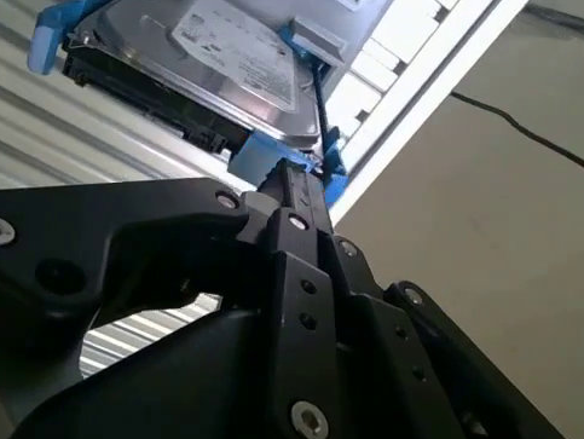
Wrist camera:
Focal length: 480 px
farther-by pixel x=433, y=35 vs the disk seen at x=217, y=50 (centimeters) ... 11
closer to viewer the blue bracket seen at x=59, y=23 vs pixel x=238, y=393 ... pixel x=238, y=393
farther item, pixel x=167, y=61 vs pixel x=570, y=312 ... pixel x=570, y=312
